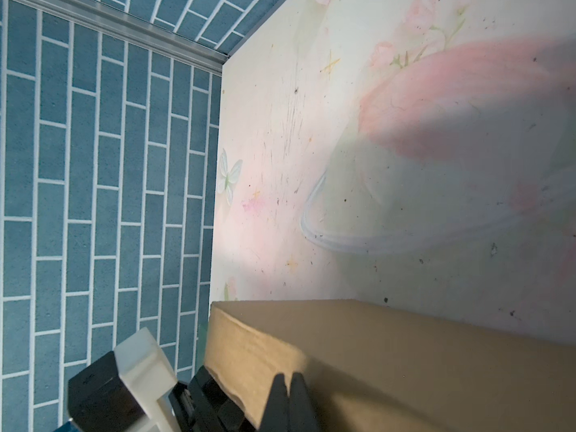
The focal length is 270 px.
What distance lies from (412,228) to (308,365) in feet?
0.54

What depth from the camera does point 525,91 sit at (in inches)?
6.66

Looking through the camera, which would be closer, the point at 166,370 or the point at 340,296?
the point at 166,370

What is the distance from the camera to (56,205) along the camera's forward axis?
1.572 ft

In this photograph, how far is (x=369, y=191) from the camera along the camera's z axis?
257mm

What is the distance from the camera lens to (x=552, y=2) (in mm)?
164

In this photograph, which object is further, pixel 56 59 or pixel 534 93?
pixel 56 59

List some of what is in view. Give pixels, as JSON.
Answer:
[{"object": "cardboard", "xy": [436, 388]}]

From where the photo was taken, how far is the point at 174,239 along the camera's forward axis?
1.971 ft

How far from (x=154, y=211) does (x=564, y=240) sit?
0.61m

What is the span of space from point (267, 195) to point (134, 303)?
0.38m

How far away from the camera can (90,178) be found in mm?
507

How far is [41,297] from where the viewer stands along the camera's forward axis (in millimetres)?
470

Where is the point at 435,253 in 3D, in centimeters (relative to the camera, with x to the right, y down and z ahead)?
(11.0, 2.7, 20.4)

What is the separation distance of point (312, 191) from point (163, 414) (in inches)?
9.48

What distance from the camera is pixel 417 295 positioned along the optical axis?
0.695 feet

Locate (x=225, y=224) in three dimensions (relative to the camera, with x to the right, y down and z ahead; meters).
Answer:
(-0.122, 0.017, 0.531)

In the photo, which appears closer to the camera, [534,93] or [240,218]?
[534,93]
